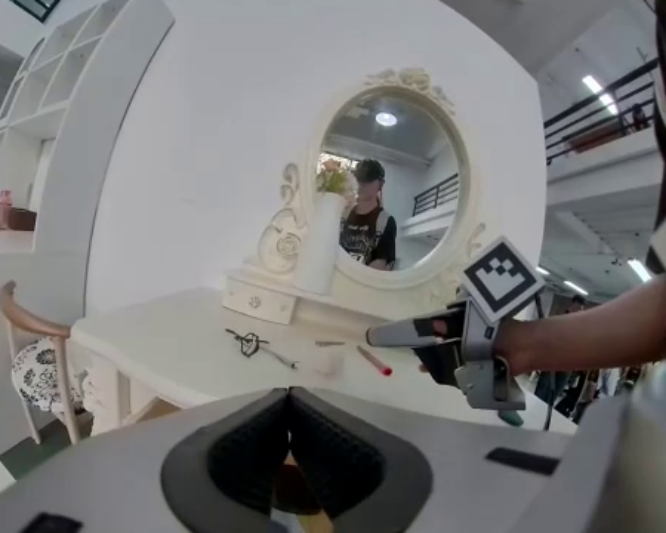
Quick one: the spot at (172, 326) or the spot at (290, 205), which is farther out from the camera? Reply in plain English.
The spot at (290, 205), I'd say.
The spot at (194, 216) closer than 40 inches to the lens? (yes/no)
Yes.
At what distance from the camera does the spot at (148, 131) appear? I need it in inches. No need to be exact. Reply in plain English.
I'd estimate 23 inches.
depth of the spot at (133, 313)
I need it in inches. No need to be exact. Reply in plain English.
Around 11 inches.
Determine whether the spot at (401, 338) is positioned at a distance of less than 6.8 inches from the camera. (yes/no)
No.
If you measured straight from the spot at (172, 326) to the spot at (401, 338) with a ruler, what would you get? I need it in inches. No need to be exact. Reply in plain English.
I get 14 inches.
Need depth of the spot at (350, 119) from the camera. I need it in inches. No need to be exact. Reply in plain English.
The camera is 25 inches from the spot at (350, 119).
